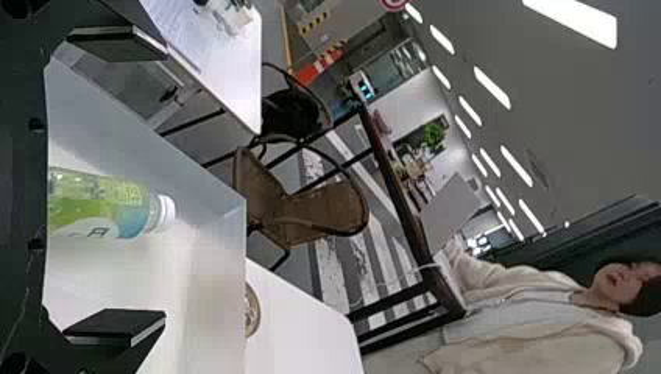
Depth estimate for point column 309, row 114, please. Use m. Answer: 1.670 m
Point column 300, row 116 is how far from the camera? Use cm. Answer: 168.2 cm
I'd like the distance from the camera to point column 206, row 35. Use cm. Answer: 110.3 cm
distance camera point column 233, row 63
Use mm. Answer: 1194 mm
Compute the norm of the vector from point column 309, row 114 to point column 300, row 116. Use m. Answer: 0.049 m
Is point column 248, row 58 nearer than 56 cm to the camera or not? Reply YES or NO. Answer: NO
